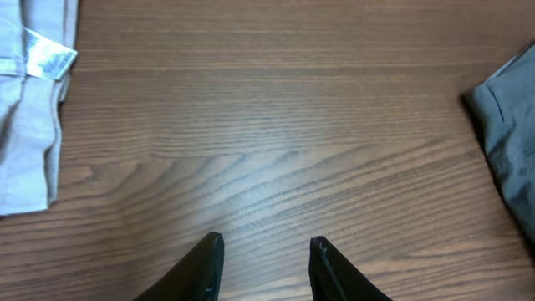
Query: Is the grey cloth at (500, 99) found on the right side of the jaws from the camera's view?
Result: Yep.
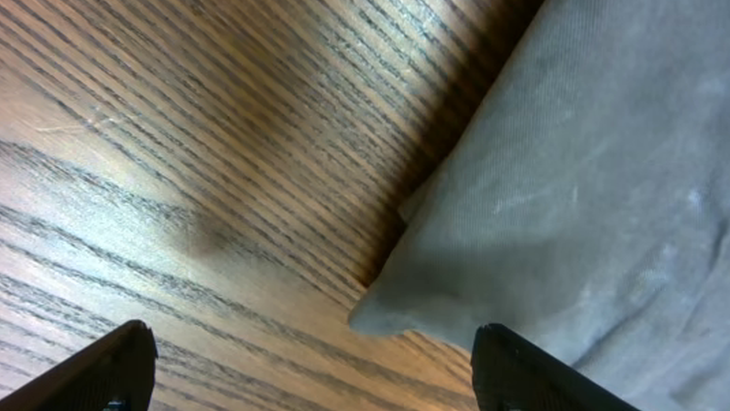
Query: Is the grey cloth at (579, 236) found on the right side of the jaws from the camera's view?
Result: Yep.
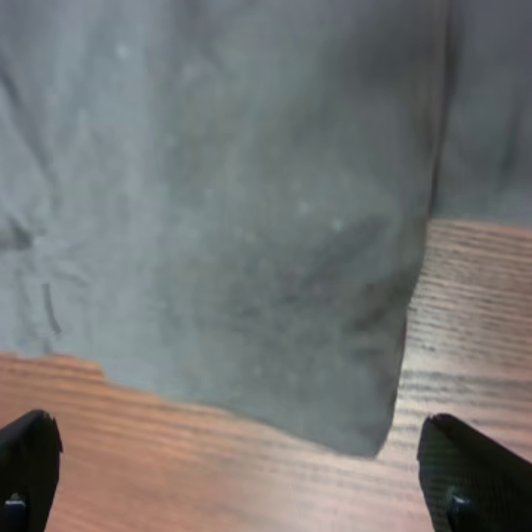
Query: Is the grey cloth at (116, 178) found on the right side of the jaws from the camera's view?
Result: Nope.
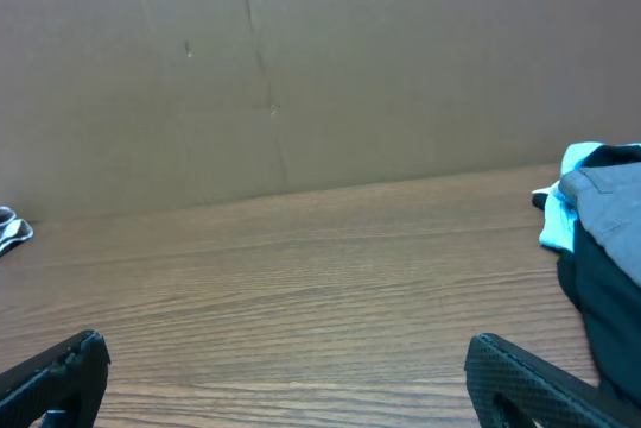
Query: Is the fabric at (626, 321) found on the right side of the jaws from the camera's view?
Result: Yep.
